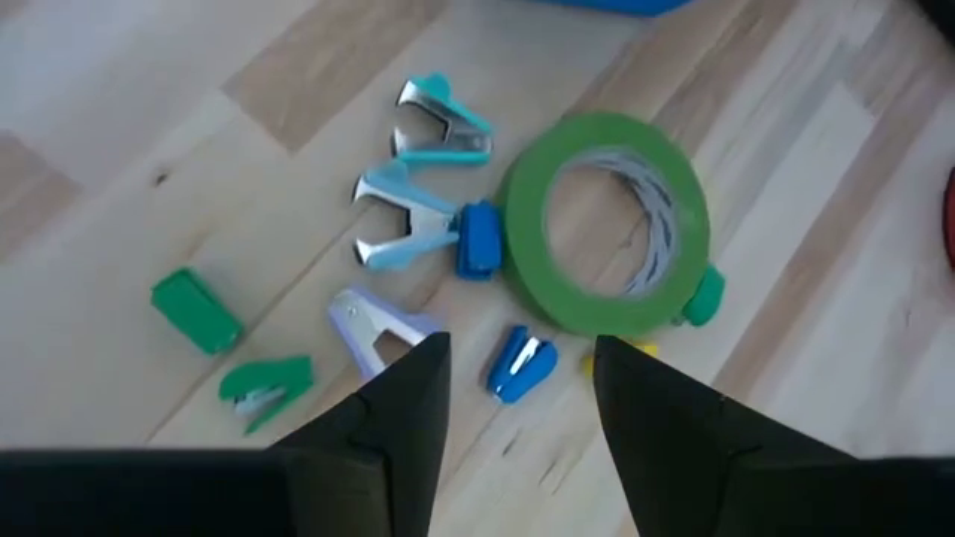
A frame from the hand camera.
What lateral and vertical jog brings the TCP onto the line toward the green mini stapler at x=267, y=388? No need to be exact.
0.10 metres left and 0.07 metres down in the end effector's frame.
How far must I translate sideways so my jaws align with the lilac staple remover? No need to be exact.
Something like 0.06 metres left.
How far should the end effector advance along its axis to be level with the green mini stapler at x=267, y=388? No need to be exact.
About 0.09 metres.
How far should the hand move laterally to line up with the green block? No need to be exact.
From here, 0.13 metres left.
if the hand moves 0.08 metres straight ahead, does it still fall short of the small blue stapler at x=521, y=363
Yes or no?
yes
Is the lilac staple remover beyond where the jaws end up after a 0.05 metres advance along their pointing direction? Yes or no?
yes
